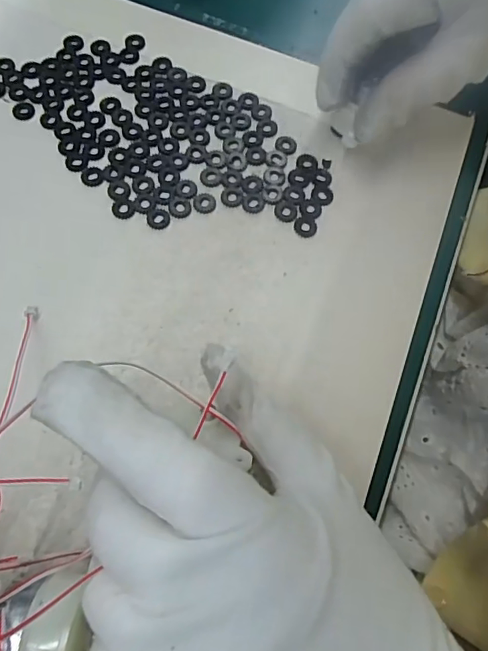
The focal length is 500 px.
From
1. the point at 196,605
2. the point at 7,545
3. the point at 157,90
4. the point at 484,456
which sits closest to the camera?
the point at 196,605

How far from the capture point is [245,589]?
0.431 feet

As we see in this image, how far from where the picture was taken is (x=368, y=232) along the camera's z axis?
23.5 centimetres

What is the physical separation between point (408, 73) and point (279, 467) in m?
0.17

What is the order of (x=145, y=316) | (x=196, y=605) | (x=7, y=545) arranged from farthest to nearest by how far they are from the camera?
(x=145, y=316), (x=7, y=545), (x=196, y=605)

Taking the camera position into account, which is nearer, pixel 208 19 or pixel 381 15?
pixel 381 15

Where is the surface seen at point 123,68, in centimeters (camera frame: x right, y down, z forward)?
(-6.5, -13.7, 25.9)

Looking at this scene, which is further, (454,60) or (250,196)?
(250,196)

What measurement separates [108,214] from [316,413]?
0.13 meters

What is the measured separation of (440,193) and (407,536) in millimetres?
202

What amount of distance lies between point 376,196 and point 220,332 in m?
0.10

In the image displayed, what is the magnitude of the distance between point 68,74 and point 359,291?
0.19 m

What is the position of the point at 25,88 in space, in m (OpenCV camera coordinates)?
(-0.113, -0.122, 0.250)

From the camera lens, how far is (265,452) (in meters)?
0.17

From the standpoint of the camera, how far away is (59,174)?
0.773 feet

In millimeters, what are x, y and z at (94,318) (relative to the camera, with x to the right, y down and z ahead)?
(-65, -3, 216)

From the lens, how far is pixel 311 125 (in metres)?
0.26

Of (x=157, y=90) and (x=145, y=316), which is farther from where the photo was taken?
(x=157, y=90)

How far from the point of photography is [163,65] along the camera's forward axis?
0.856 ft

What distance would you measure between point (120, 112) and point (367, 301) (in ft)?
0.51

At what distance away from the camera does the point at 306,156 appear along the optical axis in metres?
0.25

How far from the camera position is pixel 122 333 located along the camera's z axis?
8.44 inches

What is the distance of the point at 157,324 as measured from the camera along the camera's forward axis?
0.22 meters
